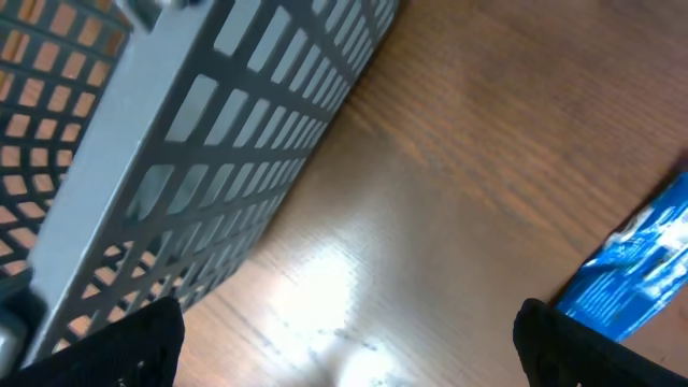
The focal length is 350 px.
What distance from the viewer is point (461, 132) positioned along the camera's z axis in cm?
32.4

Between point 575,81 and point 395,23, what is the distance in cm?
16.8

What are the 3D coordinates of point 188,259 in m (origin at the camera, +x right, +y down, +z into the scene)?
(-0.093, 0.039, 0.205)

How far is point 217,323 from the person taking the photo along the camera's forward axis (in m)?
0.40

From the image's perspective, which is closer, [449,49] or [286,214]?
[449,49]

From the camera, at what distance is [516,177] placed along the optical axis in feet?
1.03

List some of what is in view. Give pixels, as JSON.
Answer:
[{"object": "mesh basket", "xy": [194, 140]}]

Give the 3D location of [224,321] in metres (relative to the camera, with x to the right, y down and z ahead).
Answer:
(-0.139, 0.145, 0.395)

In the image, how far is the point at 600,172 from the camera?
29.9 cm

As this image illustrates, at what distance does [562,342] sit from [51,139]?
434 mm

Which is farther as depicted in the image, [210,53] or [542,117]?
[542,117]

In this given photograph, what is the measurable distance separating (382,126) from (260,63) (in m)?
0.21

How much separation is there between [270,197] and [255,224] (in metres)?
0.03

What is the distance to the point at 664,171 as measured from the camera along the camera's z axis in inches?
11.31

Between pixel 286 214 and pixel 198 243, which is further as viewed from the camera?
pixel 286 214

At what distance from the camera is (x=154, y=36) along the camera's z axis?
0.09 m

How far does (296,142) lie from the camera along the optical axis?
26.3cm

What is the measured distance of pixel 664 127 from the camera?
285 mm
